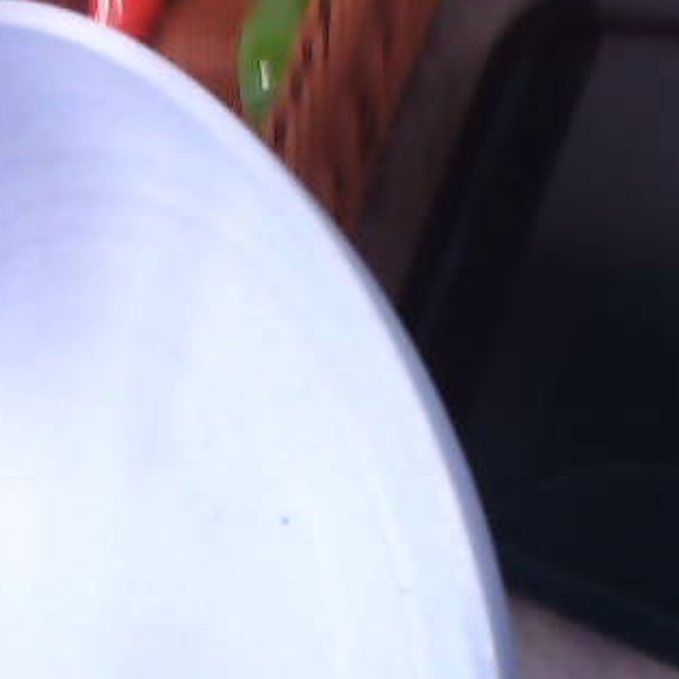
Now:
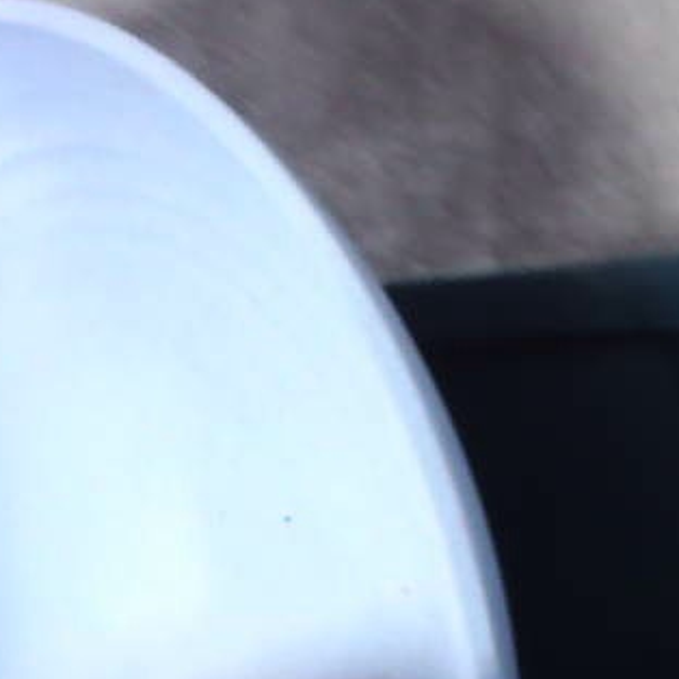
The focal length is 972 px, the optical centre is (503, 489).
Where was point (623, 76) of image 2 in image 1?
out of view
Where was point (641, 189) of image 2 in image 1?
out of view
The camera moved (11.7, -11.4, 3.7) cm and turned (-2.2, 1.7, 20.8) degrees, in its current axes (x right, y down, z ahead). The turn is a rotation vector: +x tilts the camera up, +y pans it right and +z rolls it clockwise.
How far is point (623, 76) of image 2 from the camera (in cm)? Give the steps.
In image 1: out of view, so can't triangulate
Depth by eye ≈ 13.9 cm
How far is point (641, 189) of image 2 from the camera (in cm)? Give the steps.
In image 1: out of view, so can't triangulate
Depth by eye ≈ 13.8 cm
